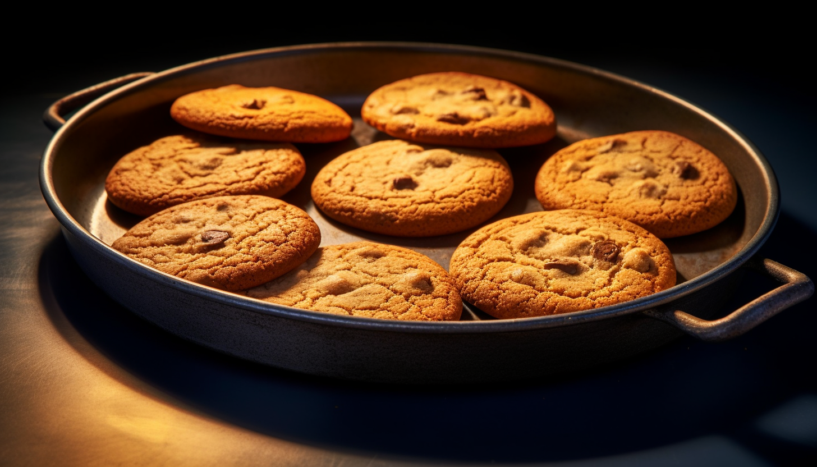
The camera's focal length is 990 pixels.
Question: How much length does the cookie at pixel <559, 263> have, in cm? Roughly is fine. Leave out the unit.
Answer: 8

